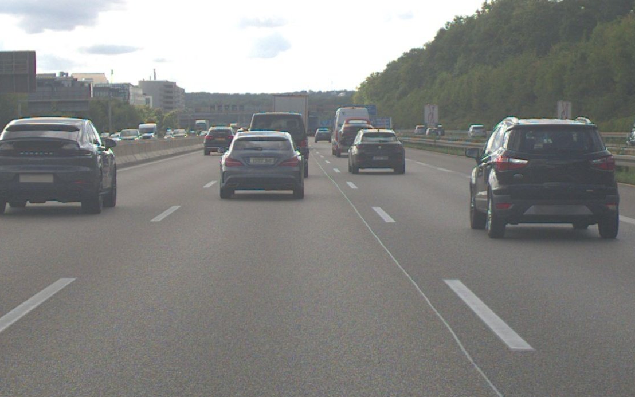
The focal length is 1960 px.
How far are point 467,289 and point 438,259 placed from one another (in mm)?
4215

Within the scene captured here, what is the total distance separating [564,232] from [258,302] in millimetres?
11495

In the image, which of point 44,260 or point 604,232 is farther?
point 604,232

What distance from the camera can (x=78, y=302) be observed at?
1668 cm

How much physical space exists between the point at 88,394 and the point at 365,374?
6.09ft

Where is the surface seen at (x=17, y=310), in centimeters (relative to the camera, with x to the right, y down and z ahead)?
(-245, 91, 1607)

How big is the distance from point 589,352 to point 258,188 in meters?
26.6

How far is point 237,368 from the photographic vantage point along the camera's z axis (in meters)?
12.3

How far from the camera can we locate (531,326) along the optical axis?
1501 cm

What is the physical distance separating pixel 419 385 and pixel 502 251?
39.4 feet

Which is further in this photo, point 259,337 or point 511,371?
point 259,337

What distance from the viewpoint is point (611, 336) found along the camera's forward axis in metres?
14.4

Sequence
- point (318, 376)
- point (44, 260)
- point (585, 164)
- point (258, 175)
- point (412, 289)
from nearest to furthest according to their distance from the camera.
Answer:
1. point (318, 376)
2. point (412, 289)
3. point (44, 260)
4. point (585, 164)
5. point (258, 175)

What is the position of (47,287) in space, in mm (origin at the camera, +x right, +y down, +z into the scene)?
(-2483, 817, 18097)

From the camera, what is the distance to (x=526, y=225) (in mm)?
25347

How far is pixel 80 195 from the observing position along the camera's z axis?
31500 millimetres

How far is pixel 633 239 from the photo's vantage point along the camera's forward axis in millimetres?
25702

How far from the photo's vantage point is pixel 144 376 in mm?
11900

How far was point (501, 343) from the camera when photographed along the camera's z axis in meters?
13.8

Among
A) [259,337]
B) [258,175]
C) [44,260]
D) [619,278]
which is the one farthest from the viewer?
[258,175]

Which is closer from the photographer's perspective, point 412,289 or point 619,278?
point 412,289

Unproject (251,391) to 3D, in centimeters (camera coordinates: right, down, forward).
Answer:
(-38, 110, 1129)

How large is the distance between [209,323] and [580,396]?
4722 mm
